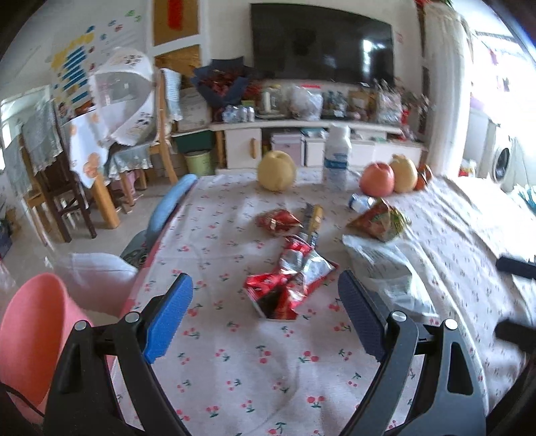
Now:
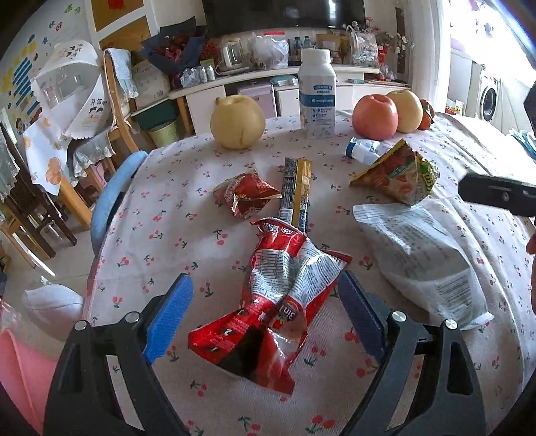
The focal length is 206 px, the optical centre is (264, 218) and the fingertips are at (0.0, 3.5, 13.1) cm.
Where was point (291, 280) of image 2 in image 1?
[302, 266]
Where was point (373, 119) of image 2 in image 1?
[374, 181]
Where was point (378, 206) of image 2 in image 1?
[360, 239]
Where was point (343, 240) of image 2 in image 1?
[335, 256]
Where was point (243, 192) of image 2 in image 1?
[279, 219]
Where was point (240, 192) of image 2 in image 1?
[277, 219]
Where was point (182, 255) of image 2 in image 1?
[232, 250]
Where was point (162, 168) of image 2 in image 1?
[214, 193]
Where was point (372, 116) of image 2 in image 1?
[373, 179]
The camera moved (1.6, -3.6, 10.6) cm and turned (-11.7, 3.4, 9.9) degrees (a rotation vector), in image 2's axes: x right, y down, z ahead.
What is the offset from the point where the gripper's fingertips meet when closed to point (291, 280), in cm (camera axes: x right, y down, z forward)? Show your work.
In image 1: (302, 266)
Lens distortion: small
Corrected for the turn = (302, 266) rotated by (11.7, -3.4, -9.9) degrees = (293, 217)
Disparity in y = 217 - 280 = -63 px
Pixels from centre = 217 - 218 = -1 px
Depth = (focal length · move down - pixels from centre · move ahead) / disparity = (206 · (-3.6) - (-1) · 10.6) / (-63) = (-741.6 - (-10.6)) / (-63) = -731 / (-63) = 11.6 cm
Right of the camera = (x - centre x) · depth / focal length = (291 - 264) · 11.6 / 206 = 1.5 cm
Down from the camera = (y - centre y) · depth / focal length = (280 - 218) · 11.6 / 206 = 3.5 cm
From the fingertips = (right, down, depth) - fingertips = (1.5, 3.5, 11.6) - (0.0, 3.5, 13.1) = (1.5, 0.0, -1.5) cm
Between the fingers? yes
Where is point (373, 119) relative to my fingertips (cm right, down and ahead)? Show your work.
In image 1: (374, 181)
Lens distortion: too large to triangulate
Estimated depth ≈ 23.8 cm
Right of the camera ≈ 15.4 cm
Down from the camera ≈ -14.2 cm
From the fingertips = (right, down, depth) - fingertips = (15.4, -14.2, 23.8) - (0.0, 3.5, 13.1) = (15.4, -17.7, 10.7) cm
Between the fingers? no
